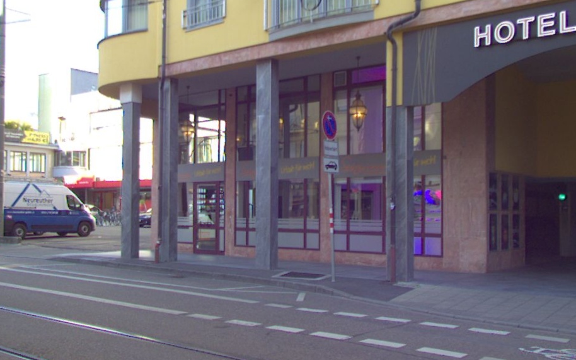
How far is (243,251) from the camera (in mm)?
18861

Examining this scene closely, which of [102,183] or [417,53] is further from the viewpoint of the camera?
[102,183]

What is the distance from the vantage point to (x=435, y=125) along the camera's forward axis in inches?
611

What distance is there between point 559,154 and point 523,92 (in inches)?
79.6

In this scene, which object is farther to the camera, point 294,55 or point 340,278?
point 294,55

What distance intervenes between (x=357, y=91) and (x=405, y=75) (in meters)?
4.10

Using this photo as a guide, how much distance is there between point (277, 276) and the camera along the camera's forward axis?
13.8 metres

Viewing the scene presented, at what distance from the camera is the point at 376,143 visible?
53.9ft

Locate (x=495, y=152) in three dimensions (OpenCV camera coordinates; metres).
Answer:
(4.87, -0.62, 15.17)

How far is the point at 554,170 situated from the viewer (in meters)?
17.7

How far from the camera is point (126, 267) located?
16.8 m

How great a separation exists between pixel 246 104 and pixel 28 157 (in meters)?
38.1

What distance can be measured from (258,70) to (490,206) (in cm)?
684

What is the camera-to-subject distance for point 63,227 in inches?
1145

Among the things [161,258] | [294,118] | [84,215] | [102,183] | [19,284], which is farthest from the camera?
[102,183]

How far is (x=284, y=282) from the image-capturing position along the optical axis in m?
13.3

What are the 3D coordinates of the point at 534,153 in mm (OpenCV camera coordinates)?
(6747, -699, 17745)

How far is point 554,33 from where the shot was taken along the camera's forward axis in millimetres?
11232

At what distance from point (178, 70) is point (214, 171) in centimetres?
397

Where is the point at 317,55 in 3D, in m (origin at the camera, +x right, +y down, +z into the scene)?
(0.71, -2.95, 15.40)

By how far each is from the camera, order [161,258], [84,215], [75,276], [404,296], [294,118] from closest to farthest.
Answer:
[404,296]
[75,276]
[161,258]
[294,118]
[84,215]

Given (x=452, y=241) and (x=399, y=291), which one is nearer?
(x=399, y=291)

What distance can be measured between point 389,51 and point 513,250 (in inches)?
245
